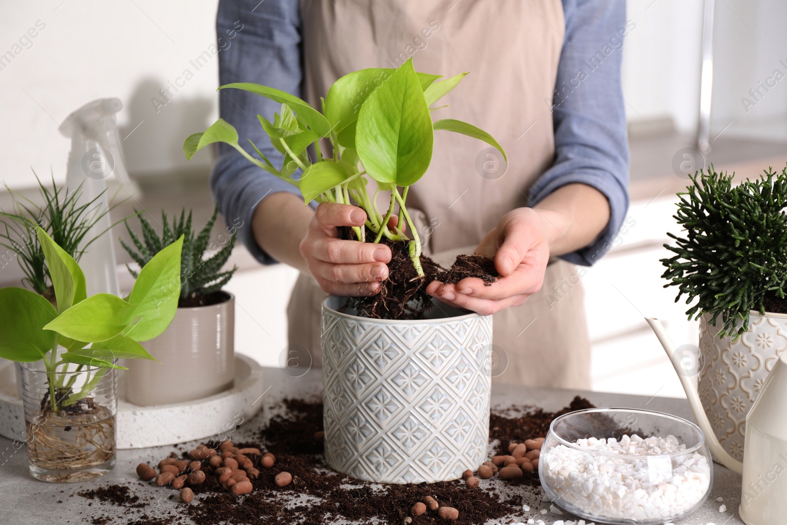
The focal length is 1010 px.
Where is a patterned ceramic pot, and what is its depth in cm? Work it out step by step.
Location: (405, 394)
Edge pixels: (322, 330), (484, 456)
Span in pixels = √((484 - 322)² + (456 - 330)²) = 205 px
Real span ≈ 18.8 cm
Distance = focal length · real span / span in pixels = 1010 · 18.8 / 205 = 92.6 cm
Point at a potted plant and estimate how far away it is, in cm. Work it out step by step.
Location: (397, 327)
Edge pixels: (341, 78), (426, 478)
Span in pixels = √((426 - 341)² + (478 - 78)²) = 409 px
Real span ≈ 37.1 cm
Distance = focal length · real span / span in pixels = 1010 · 37.1 / 409 = 91.6 cm
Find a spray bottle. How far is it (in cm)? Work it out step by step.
Location: (94, 180)
Edge pixels: (94, 100), (100, 292)
Span in pixels = √((100 - 94)² + (292 - 100)²) = 192 px
Real span ≈ 21.0 cm
Distance = focal length · real span / span in pixels = 1010 · 21.0 / 192 = 110.5 cm
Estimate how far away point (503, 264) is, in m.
0.926
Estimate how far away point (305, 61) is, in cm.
135.7
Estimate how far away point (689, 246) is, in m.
0.939
